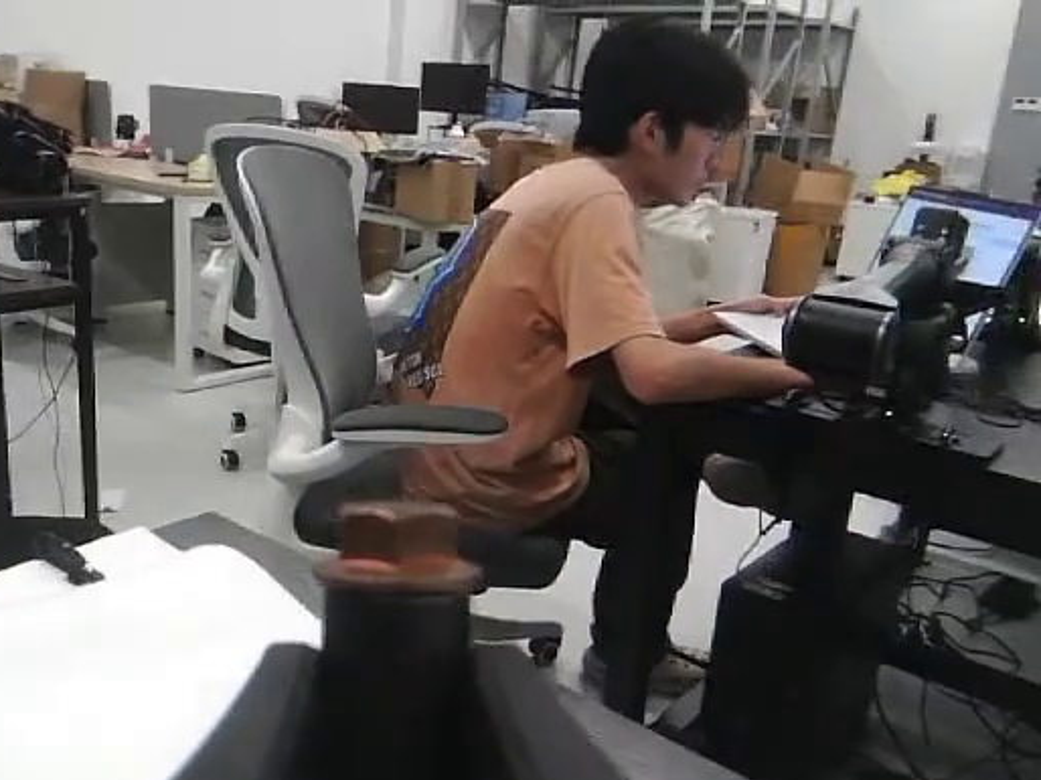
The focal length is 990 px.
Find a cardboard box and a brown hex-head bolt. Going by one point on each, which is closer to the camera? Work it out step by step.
Cardboard box: at (809, 193), depth ≈ 580.6 cm
Brown hex-head bolt: at (395, 541), depth ≈ 11.4 cm
Depths: 11.4 < 580.6
Answer: brown hex-head bolt
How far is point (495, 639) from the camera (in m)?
1.898
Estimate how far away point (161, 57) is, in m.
4.841
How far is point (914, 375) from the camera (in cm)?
116.0
